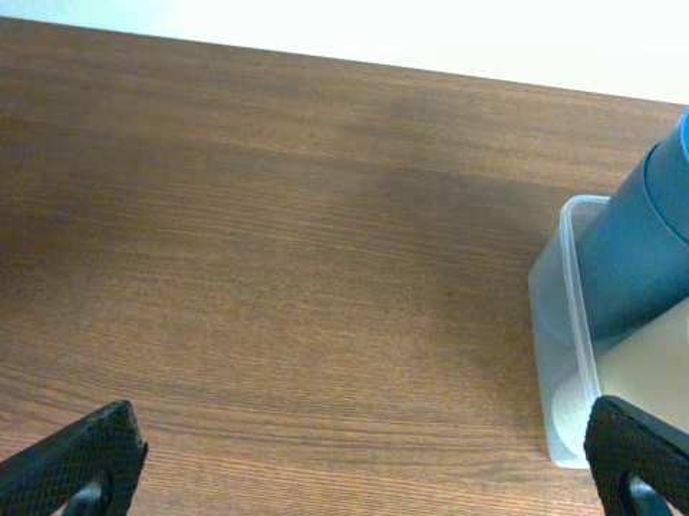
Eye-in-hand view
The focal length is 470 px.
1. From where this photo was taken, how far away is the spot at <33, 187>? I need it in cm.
It's roughly 43.3 cm from the lens.
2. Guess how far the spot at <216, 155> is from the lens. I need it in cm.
Somewhere near 45.7 cm.
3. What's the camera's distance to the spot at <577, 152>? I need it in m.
Close to 0.475 m.
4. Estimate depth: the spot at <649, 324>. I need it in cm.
Maybe 25.6 cm.
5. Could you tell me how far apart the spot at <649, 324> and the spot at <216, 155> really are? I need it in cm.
That's roughly 38.5 cm.
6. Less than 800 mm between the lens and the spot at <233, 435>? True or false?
true
